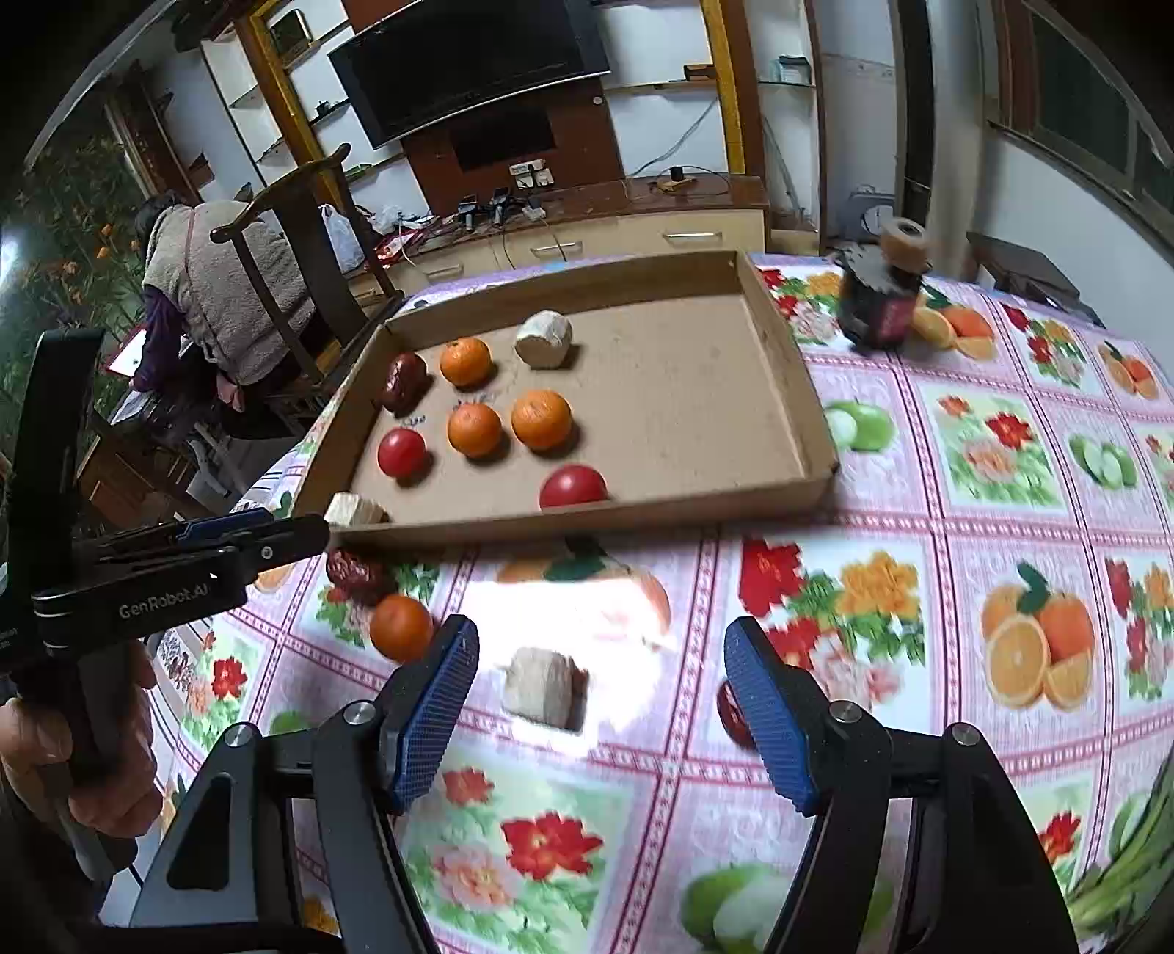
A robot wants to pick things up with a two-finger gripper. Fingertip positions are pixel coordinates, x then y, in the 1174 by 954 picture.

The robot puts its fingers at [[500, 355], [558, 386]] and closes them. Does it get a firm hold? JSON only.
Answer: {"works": false, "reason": "slips"}

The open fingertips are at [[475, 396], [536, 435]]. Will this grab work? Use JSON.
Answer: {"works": false, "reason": "misses"}

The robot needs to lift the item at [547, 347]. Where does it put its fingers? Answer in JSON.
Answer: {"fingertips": [[506, 365], [590, 335]]}

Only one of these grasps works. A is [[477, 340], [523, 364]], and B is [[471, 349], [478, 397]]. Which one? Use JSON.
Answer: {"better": "B", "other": "slips"}

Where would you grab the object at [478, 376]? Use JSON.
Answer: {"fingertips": [[445, 393], [497, 352]]}

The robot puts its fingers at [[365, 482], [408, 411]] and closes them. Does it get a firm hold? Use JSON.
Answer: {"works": false, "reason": "misses"}

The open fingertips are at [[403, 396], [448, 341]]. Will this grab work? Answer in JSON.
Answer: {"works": false, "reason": "finger_hits_object"}

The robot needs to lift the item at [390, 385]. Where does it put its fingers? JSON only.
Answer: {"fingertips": [[390, 421], [430, 362]]}

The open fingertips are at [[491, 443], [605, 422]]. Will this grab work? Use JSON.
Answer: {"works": false, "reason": "blocked"}

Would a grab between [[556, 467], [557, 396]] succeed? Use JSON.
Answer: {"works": true}

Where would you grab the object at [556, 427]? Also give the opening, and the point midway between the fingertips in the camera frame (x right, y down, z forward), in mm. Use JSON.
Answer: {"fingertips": [[542, 478], [570, 392]], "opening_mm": 64, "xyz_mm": [-24, -41, 254]}

